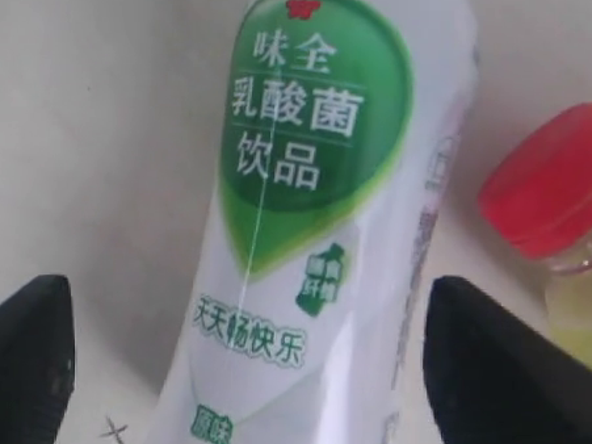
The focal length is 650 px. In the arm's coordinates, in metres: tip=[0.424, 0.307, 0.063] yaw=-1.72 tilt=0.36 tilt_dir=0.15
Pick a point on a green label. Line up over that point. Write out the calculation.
Green label: pixel (318, 181)
Spot straight below the gripper: (254, 286)
Offset right in the image ≈ 0.014 m
Offset up in the image ≈ 0.024 m
Image right, in the arm's axes = (cos(yaw), sin(yaw)) = (cos(-1.72), sin(-1.72)) = (-0.149, -0.989)
Image up, in the arm's axes = (-sin(yaw), cos(yaw)) = (0.989, -0.149)
Move = offset right × image right + offset up × image up = 0.014 × (-0.149, -0.989) + 0.024 × (0.989, -0.149) = (0.022, -0.017) m
New position = tip + move = (0.424, 0.307) + (0.022, -0.017) = (0.446, 0.290) m
Distance to move = √(0.022² + (-0.017)²) = 0.028 m
Lined up before moving (within 0.02 m)? 0.028 ≥ 0.02, so no
